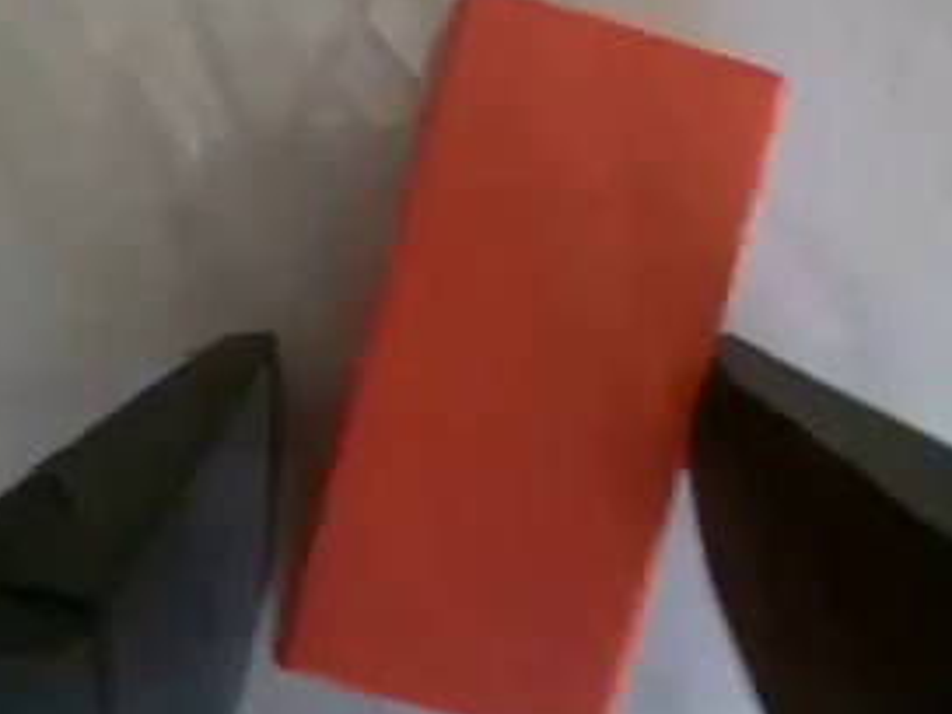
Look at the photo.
[INFO] the red block real width: 28 millimeters
[INFO] the red block length: 59 millimeters
[INFO] lens-to-red block distance: 96 millimeters
